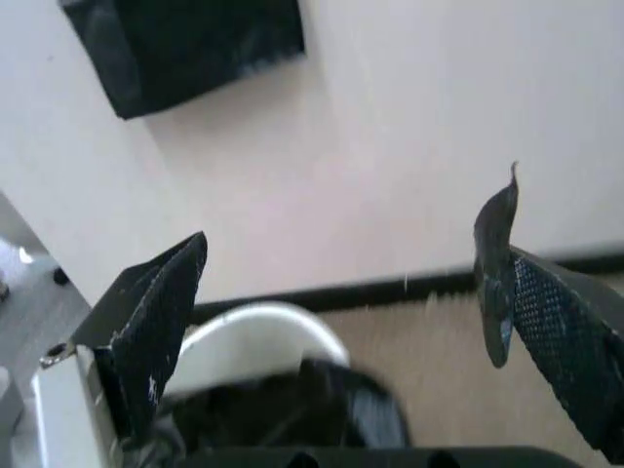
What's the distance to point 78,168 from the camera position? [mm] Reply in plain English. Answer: Point 78,168 sits about 591 millimeters away.
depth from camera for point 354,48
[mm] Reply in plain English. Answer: 420 millimeters from the camera.
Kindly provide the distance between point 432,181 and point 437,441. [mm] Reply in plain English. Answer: 301 millimeters or so.
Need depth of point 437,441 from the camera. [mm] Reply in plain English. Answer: The depth is 481 millimeters.
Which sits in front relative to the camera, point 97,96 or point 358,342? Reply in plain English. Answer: Should be point 97,96.
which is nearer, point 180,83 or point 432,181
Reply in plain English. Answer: Going with point 180,83.
